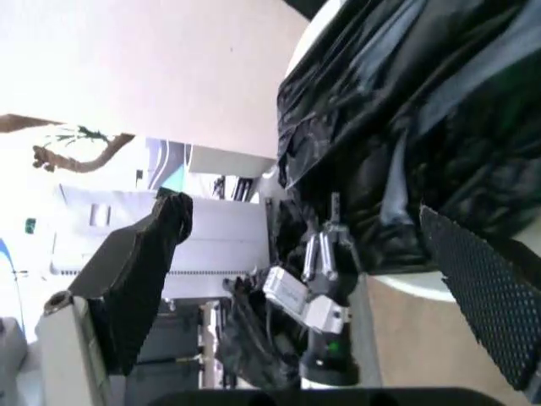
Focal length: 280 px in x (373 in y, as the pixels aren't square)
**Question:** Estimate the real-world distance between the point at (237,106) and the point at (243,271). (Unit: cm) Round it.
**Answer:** Somewhere around 74 cm.

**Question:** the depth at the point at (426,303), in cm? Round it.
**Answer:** It's 64 cm away.

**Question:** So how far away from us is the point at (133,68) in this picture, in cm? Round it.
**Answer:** About 53 cm.

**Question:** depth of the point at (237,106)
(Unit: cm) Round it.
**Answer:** That's 64 cm.

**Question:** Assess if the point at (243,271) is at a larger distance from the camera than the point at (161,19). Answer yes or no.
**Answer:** yes

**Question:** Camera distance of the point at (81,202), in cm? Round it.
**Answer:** About 110 cm from the camera.

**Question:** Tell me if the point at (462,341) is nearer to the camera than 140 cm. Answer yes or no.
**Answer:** yes

